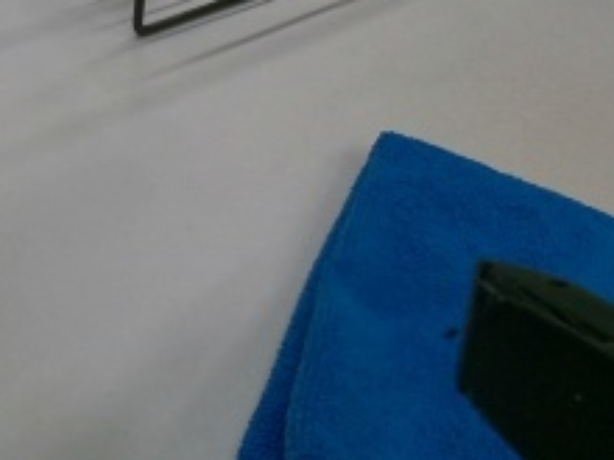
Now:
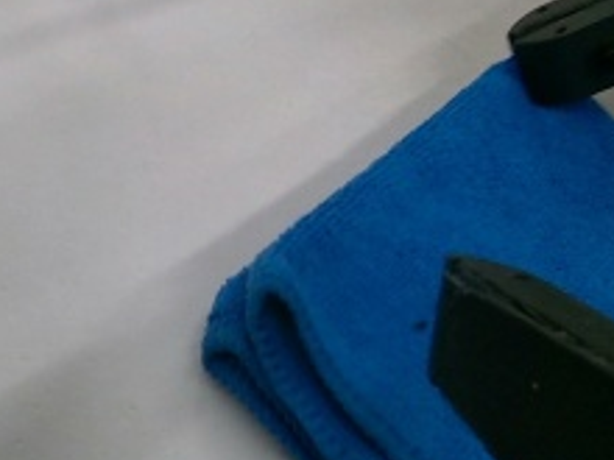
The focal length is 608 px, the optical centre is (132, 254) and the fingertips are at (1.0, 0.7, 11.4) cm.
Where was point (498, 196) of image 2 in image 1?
[485, 224]
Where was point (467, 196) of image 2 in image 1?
[460, 221]
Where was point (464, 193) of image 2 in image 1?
[457, 218]
